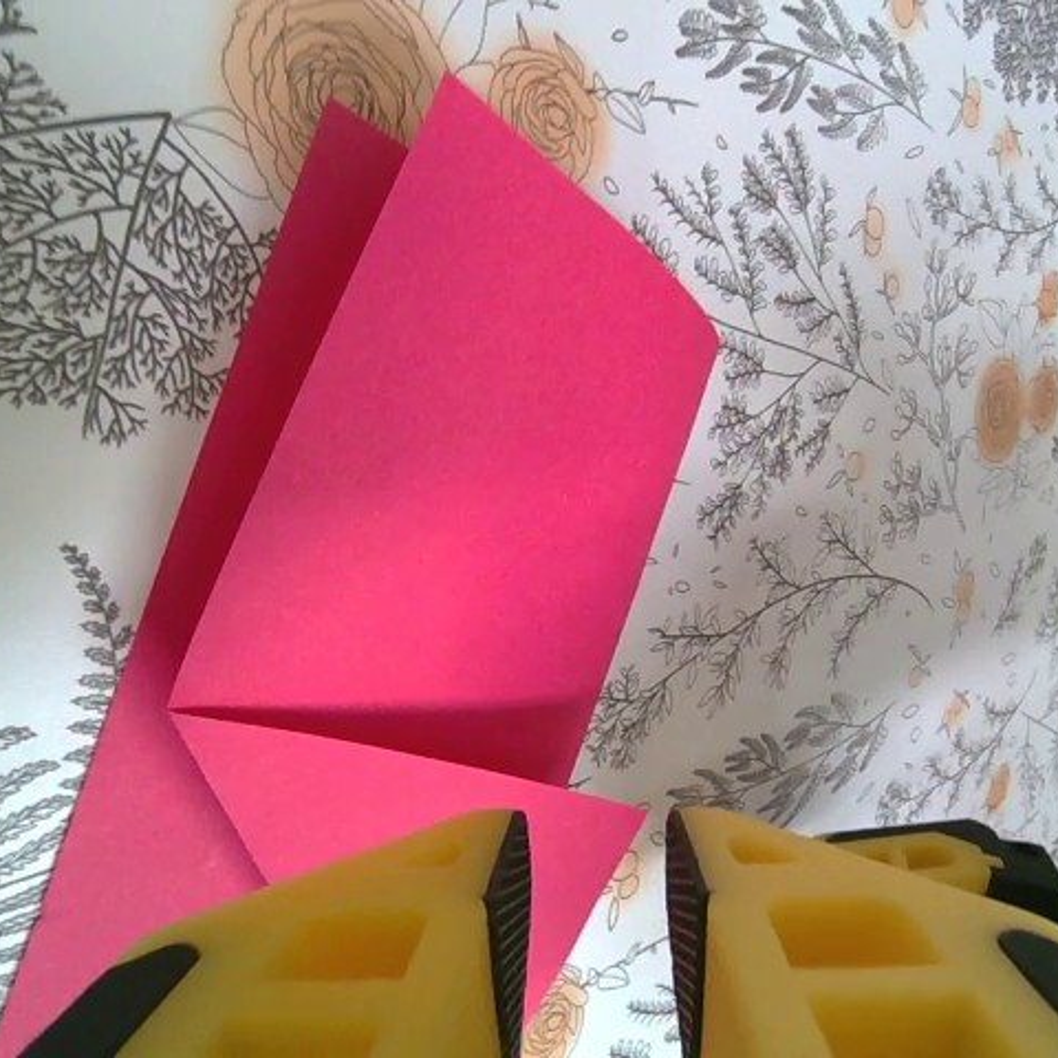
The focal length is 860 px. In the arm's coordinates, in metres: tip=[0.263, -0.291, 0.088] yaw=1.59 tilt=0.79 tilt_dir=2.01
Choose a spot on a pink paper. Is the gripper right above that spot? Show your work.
Pink paper: at (446, 538)
Where the gripper would land: (324, 694)
Gap right in the picture ≈ 0.024 m
Gap up in the picture ≈ 0.024 m
Picture right, in the arm's axes = (cos(yaw), sin(yaw)) = (cos(1.59), sin(1.59)) = (-0.019, 1.000)
Picture up, in the arm's axes = (-sin(yaw), cos(yaw)) = (-1.000, -0.019)
Move = gap right × picture right + gap up × picture up = 0.024 × (-0.019, 1.000) + 0.024 × (-1.000, -0.019) = (-0.024, 0.024) m
Goal = tip + move = (0.263, -0.291) + (-0.024, 0.024) = (0.239, -0.267) m
Distance to move = √((-0.024)² + 0.024²) = 0.034 m
Lined up (within 0.02 m)? 0.034 ≥ 0.02, so no
